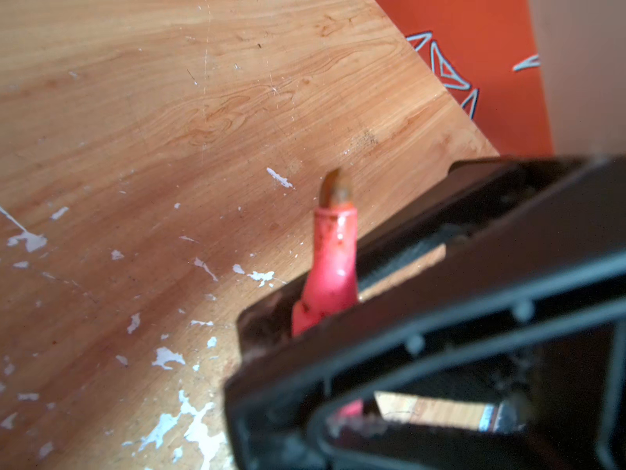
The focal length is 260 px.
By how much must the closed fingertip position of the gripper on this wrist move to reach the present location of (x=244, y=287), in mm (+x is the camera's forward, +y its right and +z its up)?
(114, -55, 9)

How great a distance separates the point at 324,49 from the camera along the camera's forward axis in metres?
0.346

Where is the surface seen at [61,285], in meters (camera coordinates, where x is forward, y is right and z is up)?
(0.168, -0.155, -0.029)

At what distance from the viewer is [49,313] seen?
162mm

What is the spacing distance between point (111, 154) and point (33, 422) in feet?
0.525

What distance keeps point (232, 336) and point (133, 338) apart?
6.1 cm

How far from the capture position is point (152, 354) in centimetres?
17.5

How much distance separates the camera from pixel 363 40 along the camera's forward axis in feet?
1.285

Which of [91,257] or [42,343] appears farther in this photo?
[91,257]

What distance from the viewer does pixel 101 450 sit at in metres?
0.154

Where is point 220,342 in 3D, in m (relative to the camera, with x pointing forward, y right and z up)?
(0.192, -0.065, -0.071)

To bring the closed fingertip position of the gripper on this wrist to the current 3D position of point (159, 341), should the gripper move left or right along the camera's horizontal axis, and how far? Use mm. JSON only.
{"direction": "left", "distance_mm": 103}

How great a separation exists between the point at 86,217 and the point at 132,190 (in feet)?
0.107

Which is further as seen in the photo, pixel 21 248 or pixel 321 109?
pixel 321 109

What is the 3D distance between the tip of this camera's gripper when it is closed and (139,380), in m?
0.136

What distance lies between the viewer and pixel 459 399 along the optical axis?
70 mm

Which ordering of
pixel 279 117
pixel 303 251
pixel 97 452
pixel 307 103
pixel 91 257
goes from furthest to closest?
pixel 307 103, pixel 279 117, pixel 303 251, pixel 91 257, pixel 97 452

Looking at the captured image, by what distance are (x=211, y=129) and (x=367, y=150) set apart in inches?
6.95

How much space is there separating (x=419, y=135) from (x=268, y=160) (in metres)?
0.235

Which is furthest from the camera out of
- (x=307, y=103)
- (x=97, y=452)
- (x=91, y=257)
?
(x=307, y=103)

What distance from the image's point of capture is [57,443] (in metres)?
0.148

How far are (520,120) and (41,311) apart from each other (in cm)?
67.0

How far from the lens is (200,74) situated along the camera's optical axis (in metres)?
0.256

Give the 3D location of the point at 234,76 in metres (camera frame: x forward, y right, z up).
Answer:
(0.272, -0.081, 0.155)

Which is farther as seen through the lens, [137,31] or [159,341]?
[137,31]

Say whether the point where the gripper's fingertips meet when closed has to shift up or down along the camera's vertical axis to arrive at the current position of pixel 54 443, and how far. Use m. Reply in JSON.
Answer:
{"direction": "down", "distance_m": 0.056}

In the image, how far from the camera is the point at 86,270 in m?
0.175
